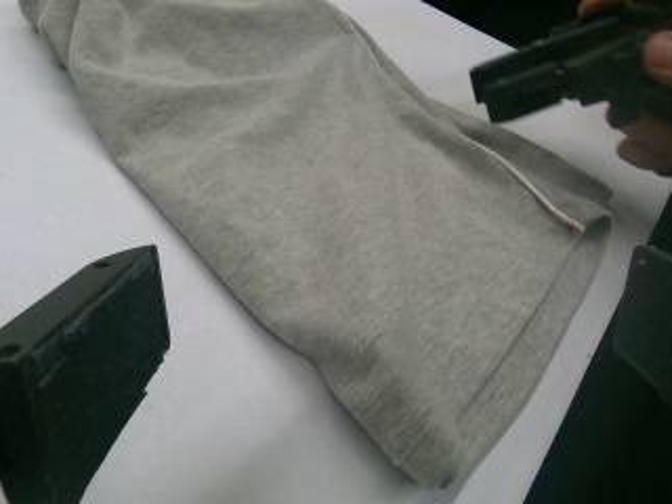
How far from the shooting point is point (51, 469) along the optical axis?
2.45 inches

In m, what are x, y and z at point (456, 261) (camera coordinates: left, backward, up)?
(-0.063, -0.235, -0.005)

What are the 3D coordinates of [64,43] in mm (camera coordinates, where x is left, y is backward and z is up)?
(158, -265, 122)

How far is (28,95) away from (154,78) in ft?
0.214

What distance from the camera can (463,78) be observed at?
1.401 ft

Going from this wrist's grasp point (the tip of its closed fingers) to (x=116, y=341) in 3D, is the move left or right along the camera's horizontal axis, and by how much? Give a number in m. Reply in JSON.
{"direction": "left", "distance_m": 0.048}

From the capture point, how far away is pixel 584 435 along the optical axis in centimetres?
18.2

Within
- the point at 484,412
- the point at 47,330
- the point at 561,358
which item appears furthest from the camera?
the point at 561,358

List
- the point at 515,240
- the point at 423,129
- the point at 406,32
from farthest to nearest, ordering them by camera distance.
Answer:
the point at 406,32 > the point at 423,129 > the point at 515,240

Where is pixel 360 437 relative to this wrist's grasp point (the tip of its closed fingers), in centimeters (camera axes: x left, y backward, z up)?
(0.3, -4.6, -6.2)

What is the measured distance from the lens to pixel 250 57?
29.9 centimetres

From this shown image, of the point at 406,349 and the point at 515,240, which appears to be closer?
the point at 406,349

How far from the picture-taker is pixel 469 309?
0.213m

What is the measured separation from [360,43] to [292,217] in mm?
184

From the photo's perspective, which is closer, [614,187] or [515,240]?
[515,240]

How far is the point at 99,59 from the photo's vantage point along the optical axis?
25.8 cm

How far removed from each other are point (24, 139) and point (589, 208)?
32.9 cm

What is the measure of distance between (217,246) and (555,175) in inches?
9.35

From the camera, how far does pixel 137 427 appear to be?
141mm

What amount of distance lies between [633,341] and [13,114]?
27.8cm

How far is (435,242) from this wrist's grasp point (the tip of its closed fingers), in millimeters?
137

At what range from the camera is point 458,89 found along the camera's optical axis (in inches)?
15.95

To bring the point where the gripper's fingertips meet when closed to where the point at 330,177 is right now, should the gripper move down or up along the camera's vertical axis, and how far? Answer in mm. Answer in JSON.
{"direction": "up", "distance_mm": 44}

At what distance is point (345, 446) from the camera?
0.154 metres

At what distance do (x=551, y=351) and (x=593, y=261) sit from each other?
0.089m

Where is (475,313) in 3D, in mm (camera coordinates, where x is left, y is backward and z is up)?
(-65, -212, -29)

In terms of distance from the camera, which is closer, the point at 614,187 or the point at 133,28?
the point at 133,28
